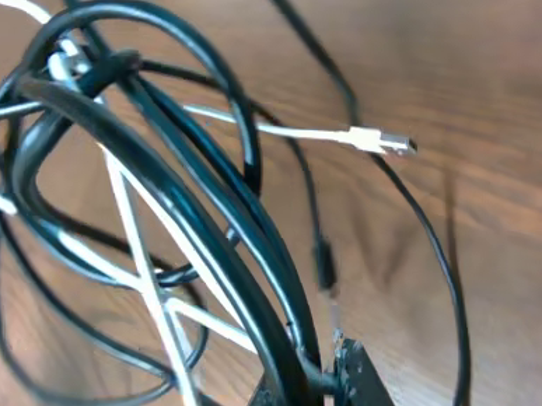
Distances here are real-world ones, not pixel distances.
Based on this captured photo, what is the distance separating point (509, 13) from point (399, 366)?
246 millimetres

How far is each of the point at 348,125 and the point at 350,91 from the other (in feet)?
0.10

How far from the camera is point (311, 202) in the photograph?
0.35 meters

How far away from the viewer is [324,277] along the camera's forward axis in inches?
12.76

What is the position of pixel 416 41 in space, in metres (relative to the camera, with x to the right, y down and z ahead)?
(0.112, -0.123, 0.341)

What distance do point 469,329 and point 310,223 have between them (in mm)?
143

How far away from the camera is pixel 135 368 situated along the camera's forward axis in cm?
42.7

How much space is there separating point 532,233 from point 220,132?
299 mm

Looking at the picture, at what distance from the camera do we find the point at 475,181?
0.28m

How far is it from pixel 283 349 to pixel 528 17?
31.0 cm

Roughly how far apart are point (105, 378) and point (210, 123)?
26.9cm

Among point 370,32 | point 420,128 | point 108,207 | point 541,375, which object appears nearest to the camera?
point 541,375

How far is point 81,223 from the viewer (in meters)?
0.58

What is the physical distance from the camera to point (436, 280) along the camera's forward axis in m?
0.27

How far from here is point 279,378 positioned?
0.231 ft

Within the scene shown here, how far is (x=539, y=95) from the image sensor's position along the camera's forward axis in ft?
0.87

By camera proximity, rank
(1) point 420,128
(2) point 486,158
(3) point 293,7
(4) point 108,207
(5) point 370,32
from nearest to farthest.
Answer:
(2) point 486,158, (1) point 420,128, (5) point 370,32, (3) point 293,7, (4) point 108,207

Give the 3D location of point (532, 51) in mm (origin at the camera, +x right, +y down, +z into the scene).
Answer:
(168, -98, 279)

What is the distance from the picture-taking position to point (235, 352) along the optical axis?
0.35 metres

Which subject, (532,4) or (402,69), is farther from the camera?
(402,69)

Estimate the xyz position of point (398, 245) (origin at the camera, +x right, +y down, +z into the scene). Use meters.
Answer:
(0.085, 0.028, 0.295)

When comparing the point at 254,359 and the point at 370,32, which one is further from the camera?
the point at 370,32

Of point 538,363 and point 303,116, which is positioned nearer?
point 538,363
